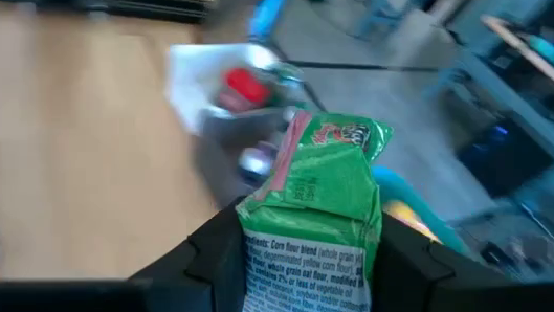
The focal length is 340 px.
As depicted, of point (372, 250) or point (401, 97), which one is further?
point (401, 97)

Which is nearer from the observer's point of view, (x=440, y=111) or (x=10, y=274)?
(x=10, y=274)

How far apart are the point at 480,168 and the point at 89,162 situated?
2.87 metres

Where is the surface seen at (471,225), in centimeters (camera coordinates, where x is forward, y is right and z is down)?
(176.8, 100.3, 35.8)

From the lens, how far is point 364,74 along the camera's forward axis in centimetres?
300.0

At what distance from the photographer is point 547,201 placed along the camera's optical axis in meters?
2.81

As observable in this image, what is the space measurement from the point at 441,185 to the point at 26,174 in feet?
8.10

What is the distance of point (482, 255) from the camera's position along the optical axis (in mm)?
1592

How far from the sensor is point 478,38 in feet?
9.38

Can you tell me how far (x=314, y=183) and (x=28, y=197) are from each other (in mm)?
400

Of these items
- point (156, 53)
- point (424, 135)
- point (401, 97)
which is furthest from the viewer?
point (401, 97)

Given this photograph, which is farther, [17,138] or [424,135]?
[424,135]

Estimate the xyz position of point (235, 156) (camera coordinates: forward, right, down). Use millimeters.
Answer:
(537, -66, 1)

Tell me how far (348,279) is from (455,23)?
474.3 centimetres

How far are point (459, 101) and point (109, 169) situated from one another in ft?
11.61

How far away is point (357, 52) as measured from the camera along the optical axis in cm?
323.2

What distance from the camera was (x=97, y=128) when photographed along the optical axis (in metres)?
0.46

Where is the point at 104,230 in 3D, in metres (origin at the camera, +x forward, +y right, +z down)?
(0.380, -0.197, 0.085)

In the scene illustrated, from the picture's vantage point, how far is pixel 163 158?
478mm

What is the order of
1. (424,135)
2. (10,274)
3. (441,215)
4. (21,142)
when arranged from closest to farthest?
(10,274)
(21,142)
(441,215)
(424,135)

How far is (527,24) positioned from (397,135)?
5.045 ft

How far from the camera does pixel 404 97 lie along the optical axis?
10.030 ft

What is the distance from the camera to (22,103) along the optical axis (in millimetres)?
433
